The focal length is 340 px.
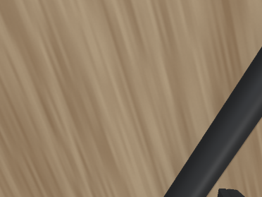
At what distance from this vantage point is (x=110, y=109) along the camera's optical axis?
0.461 ft

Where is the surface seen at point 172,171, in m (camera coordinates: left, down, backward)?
(-0.019, 0.033, -0.154)

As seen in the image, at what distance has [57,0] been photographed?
124mm

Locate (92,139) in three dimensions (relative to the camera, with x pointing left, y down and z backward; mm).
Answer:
(16, 17, -144)

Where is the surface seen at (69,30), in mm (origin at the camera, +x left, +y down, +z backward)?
(24, -26, -128)

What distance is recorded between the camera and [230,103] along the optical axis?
0.137 metres

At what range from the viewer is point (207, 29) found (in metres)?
0.135

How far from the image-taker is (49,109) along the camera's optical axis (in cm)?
13.7

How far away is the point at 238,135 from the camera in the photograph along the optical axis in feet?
0.444

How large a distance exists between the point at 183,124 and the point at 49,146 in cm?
5.8

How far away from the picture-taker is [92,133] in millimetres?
143

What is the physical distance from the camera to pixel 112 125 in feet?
0.469

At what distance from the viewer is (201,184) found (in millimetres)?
140
